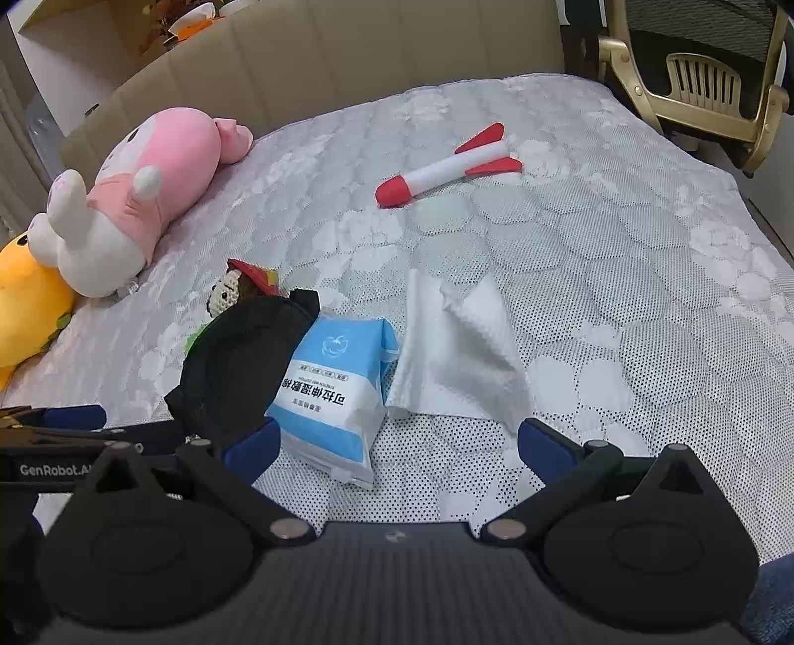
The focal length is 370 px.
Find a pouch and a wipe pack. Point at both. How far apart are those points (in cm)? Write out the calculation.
Pouch: at (238, 362), depth ≈ 26.8 cm
Wipe pack: at (333, 392), depth ≈ 21.7 cm
Offset in the image plane ≈ 8.6 cm
Depth offset = 26.8 − 21.7 = 5.1 cm
Total distance = √(offset in the image plane² + depth offset²) = √(8.6² + 5.1²) = 10.0 cm
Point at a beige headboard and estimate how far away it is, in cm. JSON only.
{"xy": [348, 65], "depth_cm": 63.1}
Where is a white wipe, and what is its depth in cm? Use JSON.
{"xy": [457, 357], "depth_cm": 22.6}
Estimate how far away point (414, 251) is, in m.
0.34
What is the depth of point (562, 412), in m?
0.22
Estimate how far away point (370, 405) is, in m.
0.22
